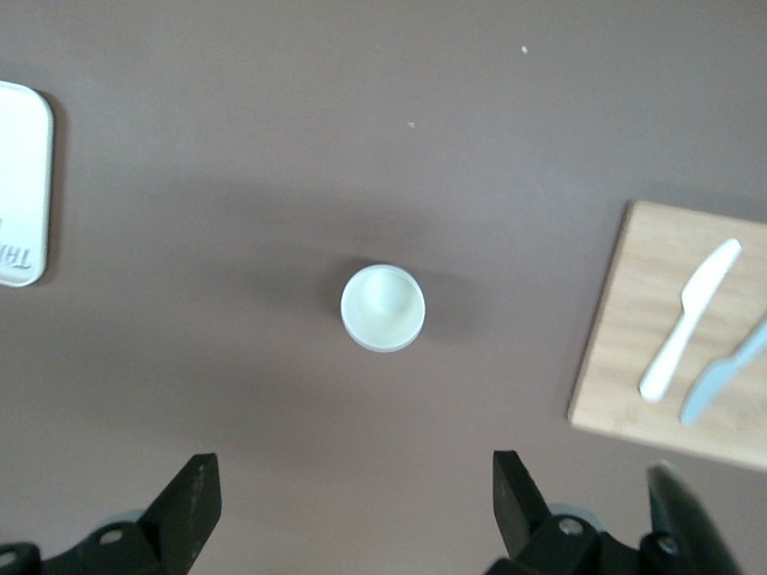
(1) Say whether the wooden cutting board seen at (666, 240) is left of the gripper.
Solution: No.
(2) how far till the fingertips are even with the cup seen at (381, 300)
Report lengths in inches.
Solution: 12.6 inches.
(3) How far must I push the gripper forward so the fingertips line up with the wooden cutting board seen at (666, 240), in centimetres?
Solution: 28.8 centimetres.
